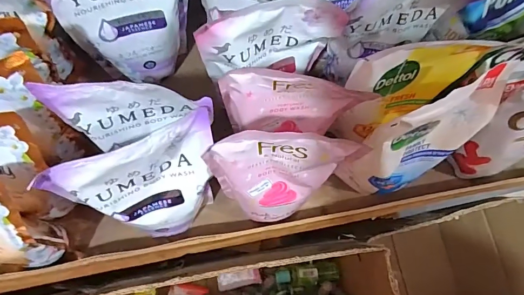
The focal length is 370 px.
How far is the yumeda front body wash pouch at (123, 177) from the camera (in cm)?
34.1
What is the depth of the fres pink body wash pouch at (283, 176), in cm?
34.8
